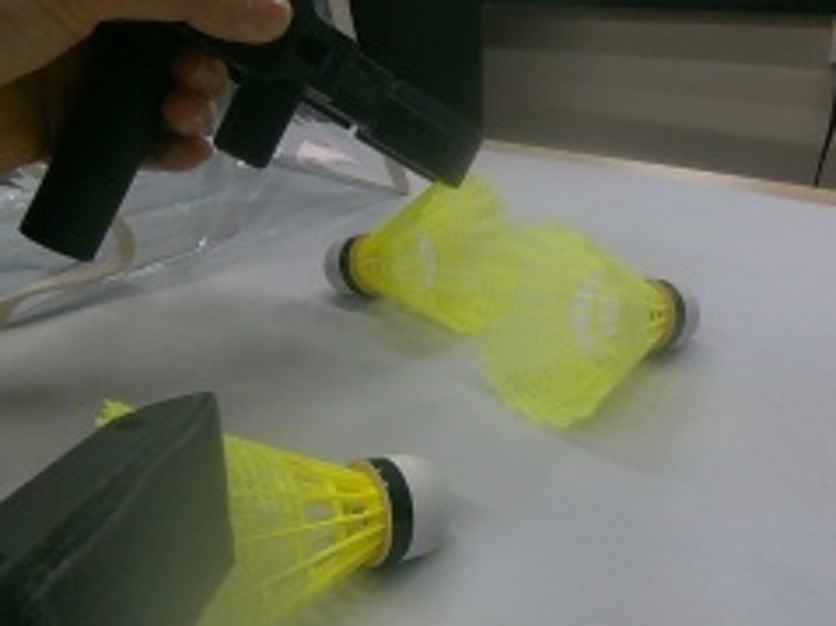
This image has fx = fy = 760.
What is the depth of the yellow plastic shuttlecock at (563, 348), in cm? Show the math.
Real size ≈ 5.9 cm
Edges: (528, 413), (613, 256)
Size in pixels = √((613 − 528)² + (413 − 256)²) = 179 px
Depth = focal length × real size / size in pixels = 760 × 5.9 / 179 = 25.1 cm
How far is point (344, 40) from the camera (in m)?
0.231
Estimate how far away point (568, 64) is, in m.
1.643
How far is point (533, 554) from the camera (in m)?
0.197
